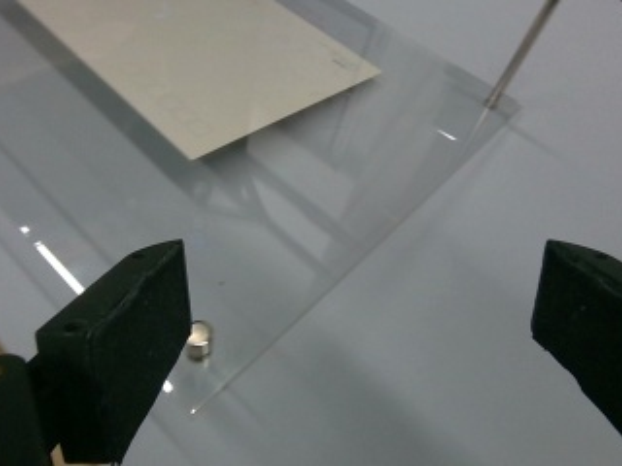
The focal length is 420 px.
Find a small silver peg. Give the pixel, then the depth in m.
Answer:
(201, 342), 0.150 m

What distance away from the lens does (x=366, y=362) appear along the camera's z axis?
0.155 meters

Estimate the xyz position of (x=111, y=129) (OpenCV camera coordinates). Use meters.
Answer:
(-0.094, -0.049, 0.203)

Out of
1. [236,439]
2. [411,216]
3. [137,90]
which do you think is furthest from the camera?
[137,90]

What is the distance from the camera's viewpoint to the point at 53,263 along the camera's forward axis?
163mm

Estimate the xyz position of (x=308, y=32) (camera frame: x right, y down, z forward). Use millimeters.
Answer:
(-2, -128, 269)

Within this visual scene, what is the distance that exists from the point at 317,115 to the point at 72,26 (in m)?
0.150

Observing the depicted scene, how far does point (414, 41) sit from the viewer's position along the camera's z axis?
0.914 feet

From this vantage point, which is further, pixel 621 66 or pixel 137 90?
pixel 621 66

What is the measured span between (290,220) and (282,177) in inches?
0.97

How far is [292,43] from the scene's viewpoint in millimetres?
259

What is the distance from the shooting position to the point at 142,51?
23.8cm

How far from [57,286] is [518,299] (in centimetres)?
18.2

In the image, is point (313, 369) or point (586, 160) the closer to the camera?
point (313, 369)

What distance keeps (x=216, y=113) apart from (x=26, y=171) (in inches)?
3.46

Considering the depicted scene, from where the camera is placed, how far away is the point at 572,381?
0.158 meters

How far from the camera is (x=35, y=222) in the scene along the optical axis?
17.1 centimetres

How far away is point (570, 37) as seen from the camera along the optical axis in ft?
1.020

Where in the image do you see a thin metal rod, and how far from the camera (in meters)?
[518, 59], 0.227 meters
